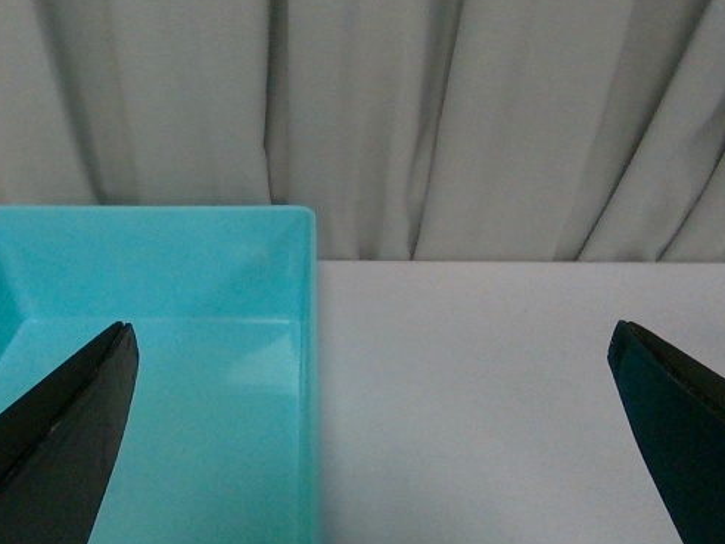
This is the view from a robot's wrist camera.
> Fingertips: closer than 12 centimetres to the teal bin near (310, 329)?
No
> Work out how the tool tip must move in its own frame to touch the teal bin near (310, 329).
1.0 centimetres to the left, 15.4 centimetres down, 17.0 centimetres forward
